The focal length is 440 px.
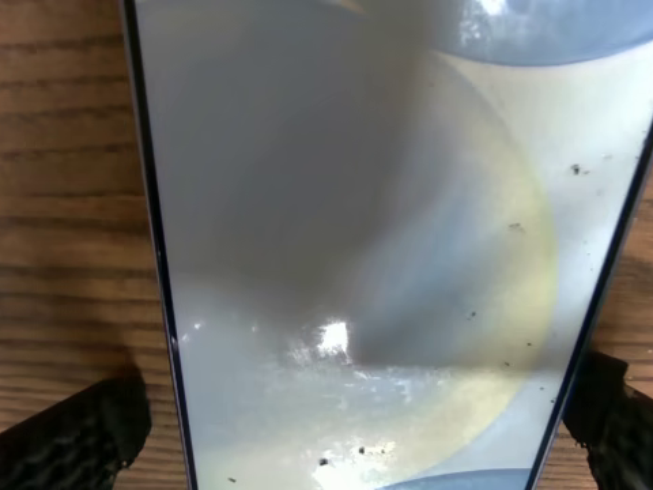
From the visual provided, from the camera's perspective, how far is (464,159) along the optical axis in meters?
0.069

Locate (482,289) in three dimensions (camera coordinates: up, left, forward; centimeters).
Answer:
(-0.8, -2.8, 7.8)

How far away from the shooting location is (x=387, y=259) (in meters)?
0.076

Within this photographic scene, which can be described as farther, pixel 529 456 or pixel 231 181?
pixel 529 456

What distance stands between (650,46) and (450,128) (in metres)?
0.030

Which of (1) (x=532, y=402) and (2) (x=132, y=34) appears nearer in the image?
(2) (x=132, y=34)

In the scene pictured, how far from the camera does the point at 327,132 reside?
68 mm

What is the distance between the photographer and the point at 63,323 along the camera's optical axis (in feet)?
0.292

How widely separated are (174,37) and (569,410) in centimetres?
10.4

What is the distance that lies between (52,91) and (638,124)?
0.092m

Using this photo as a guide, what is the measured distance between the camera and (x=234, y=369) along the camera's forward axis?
87 millimetres

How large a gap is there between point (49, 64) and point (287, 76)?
0.037 meters

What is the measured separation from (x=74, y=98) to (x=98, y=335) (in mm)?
46

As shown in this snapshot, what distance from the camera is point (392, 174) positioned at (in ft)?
0.230

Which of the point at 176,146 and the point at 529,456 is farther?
the point at 529,456

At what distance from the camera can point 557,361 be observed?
0.085 m

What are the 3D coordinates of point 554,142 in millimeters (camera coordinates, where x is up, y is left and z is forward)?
(16, -36, 68)

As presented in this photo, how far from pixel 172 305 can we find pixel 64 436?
27 millimetres

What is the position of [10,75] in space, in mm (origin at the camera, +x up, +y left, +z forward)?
(26, 49, 69)

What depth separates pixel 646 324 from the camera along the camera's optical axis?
8.5cm

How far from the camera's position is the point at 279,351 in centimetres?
8.5
